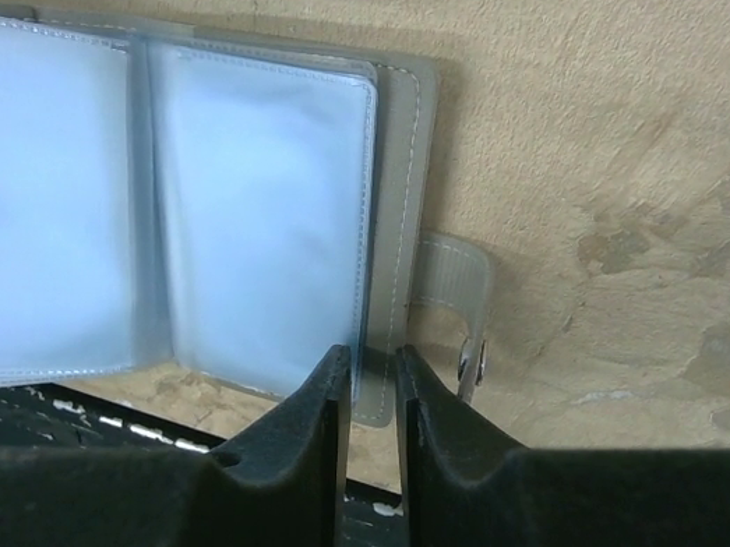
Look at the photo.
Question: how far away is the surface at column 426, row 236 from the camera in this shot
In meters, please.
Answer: I'd estimate 0.142m.

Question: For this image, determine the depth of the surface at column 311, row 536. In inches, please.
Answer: I'd say 2.8in.

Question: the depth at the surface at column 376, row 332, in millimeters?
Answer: The surface at column 376, row 332 sits about 153mm away.

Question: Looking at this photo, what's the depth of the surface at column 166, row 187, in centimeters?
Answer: It's 14.8cm away.

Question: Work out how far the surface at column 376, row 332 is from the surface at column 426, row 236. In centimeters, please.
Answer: approx 3.1cm

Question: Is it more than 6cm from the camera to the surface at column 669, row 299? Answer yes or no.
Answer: yes

